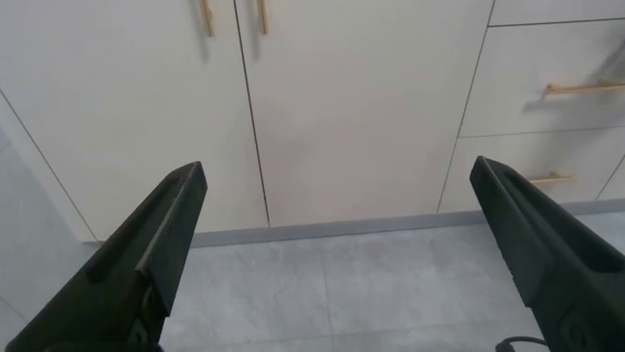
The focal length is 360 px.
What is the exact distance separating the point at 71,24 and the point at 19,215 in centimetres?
34.3

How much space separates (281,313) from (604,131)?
2.617ft

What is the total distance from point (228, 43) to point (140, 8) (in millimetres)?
127

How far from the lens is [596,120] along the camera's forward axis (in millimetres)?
725

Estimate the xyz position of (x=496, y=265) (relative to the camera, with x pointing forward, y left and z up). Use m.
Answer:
(0.860, -0.454, -0.221)

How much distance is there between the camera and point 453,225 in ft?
3.117

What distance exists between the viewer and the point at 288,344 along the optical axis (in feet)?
2.344

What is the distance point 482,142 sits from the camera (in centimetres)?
72.9

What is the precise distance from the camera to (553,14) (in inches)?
22.79

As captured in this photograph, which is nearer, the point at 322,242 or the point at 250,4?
the point at 250,4

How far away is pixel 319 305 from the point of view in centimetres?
78.3

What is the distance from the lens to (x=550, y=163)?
78.5cm

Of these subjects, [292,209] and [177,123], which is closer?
[177,123]

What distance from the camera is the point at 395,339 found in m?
0.724

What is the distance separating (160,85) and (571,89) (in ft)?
2.424

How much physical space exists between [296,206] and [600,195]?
760 mm

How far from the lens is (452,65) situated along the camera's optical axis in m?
0.614

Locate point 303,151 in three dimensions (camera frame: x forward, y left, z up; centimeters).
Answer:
(69.6, 1.8, 4.7)

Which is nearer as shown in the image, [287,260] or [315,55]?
[315,55]

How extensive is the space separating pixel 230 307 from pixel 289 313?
13.4cm

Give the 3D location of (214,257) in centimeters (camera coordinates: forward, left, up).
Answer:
(88.0, 24.3, -20.4)
